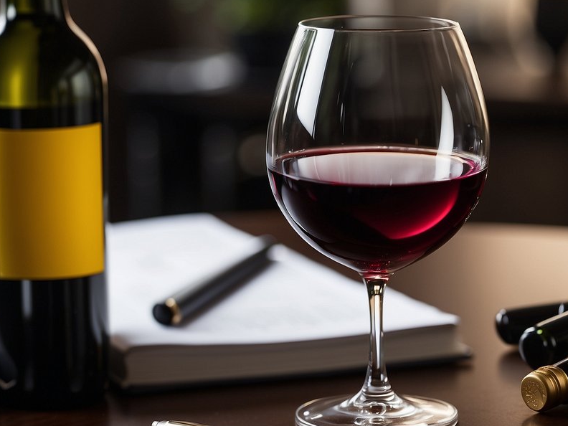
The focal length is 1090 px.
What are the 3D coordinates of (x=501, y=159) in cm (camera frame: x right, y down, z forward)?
(55, -14, 278)

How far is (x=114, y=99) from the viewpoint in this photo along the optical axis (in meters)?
3.52

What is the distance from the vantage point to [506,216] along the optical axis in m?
2.85

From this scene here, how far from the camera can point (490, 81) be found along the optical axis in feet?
9.66

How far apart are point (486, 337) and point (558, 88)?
1.92 meters

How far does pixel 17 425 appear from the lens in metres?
0.79

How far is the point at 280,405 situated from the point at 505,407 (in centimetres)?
17

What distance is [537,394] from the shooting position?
779mm

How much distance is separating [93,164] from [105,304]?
110mm

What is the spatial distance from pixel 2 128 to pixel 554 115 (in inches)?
80.1

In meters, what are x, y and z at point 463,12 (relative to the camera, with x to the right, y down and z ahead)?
(0.66, -0.74, 4.04)

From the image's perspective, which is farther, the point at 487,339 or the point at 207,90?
the point at 207,90

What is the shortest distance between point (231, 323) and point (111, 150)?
9.18 ft

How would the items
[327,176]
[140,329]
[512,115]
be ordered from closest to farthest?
[327,176]
[140,329]
[512,115]

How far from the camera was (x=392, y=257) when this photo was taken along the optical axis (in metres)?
0.77

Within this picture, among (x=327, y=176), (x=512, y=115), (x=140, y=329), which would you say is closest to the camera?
(x=327, y=176)

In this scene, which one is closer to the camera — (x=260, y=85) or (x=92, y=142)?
(x=92, y=142)

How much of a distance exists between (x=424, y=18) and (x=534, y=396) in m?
0.29

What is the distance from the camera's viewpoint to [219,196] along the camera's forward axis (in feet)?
10.0

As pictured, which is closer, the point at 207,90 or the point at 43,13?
the point at 43,13

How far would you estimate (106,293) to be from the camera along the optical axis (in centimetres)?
85

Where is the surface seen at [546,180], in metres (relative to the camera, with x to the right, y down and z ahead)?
(0.67, -0.08, 2.78)

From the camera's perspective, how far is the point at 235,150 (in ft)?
9.68
